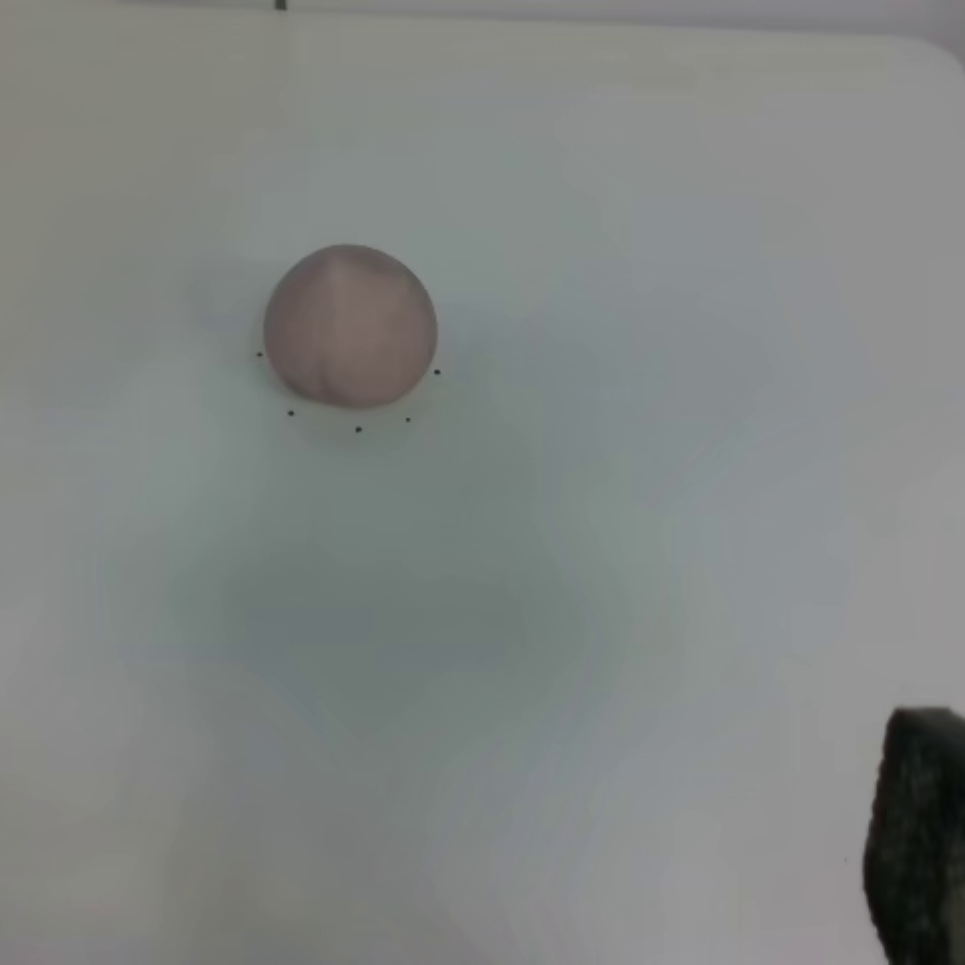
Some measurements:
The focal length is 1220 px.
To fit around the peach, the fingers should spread 7.0 cm.
